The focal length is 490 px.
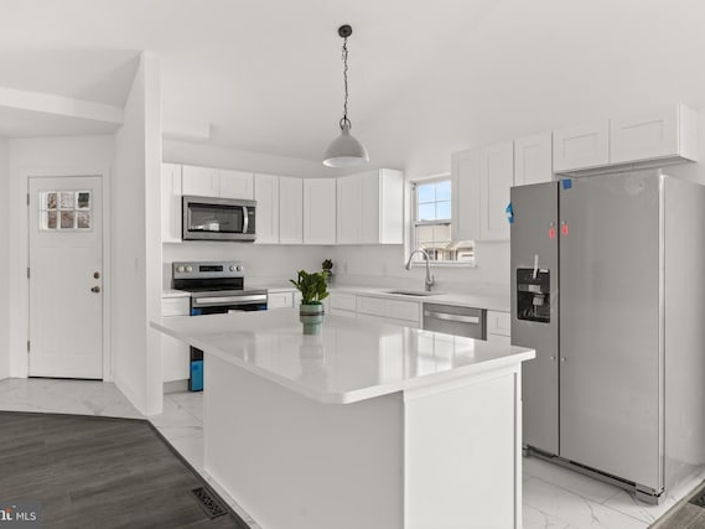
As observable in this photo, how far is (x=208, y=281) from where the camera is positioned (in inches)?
201

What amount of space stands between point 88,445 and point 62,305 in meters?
2.18

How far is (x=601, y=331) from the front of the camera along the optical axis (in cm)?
273

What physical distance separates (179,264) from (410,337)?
134 inches

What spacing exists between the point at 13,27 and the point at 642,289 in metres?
4.16

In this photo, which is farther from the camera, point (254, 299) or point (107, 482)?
point (254, 299)

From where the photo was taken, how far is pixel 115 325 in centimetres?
487

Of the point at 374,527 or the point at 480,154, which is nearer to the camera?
the point at 374,527

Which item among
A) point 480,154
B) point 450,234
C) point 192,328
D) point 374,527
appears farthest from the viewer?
point 450,234

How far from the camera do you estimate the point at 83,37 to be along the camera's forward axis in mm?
3396

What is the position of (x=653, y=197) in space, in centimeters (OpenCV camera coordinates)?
(155, -34, 253)

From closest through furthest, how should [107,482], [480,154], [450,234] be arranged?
[107,482]
[480,154]
[450,234]

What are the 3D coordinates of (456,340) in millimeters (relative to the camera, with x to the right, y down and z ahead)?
(439, 319, 2083)

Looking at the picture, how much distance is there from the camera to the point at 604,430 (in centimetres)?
272

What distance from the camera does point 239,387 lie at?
2492mm

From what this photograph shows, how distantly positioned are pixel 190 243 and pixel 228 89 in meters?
1.63

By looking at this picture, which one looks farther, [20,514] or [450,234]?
[450,234]

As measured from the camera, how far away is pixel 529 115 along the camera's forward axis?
13.0 ft

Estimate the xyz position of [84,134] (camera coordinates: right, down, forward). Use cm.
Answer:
(-263, -128, 484)

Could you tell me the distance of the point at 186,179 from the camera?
15.6 ft

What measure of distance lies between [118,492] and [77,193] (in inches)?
132

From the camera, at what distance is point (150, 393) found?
3.78 meters

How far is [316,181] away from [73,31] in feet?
9.14
